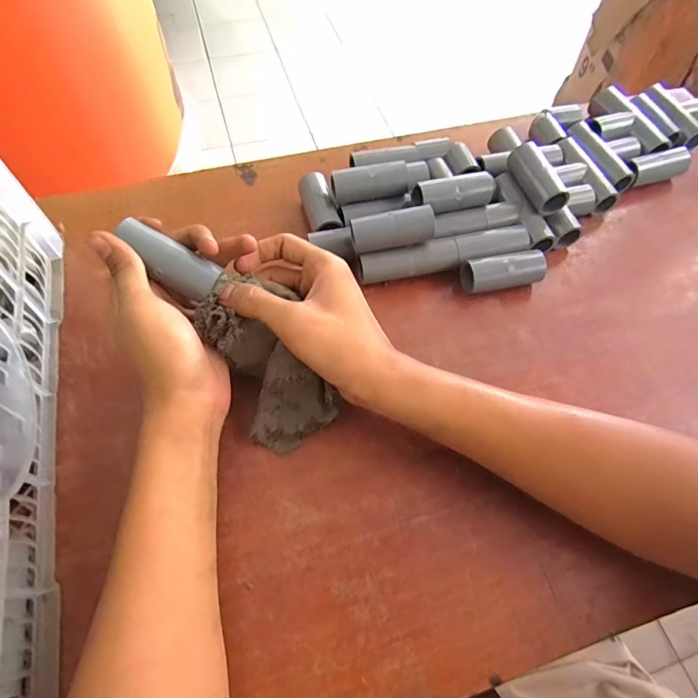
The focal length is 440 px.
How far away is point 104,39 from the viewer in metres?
0.763

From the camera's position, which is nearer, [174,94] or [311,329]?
[311,329]

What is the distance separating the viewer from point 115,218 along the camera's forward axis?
423 mm

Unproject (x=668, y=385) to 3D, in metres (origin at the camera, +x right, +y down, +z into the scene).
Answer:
(0.262, 0.030, 0.357)

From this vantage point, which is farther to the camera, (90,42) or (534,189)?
(90,42)

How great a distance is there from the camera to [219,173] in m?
0.458

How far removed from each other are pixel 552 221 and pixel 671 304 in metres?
0.131

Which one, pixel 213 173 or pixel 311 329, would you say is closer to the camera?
pixel 311 329

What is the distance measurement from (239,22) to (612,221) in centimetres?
228.9

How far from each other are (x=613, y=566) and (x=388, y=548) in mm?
147

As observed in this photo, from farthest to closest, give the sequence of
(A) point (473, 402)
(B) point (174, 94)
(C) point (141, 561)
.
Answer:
(B) point (174, 94) > (A) point (473, 402) > (C) point (141, 561)

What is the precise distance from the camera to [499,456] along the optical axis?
0.275 meters

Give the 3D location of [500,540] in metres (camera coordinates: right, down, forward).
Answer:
(0.103, 0.130, 0.296)

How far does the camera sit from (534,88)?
162.8 centimetres

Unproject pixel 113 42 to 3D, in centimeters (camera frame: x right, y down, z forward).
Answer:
(-41.7, -54.4, 77.4)

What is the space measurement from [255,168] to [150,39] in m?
0.620

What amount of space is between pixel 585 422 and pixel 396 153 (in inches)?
12.34

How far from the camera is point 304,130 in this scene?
1595 millimetres

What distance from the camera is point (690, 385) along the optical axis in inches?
14.05

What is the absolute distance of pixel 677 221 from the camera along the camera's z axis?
1.500 feet

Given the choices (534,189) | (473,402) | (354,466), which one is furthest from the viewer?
(534,189)

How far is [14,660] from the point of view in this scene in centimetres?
23.0

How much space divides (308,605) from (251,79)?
2000mm
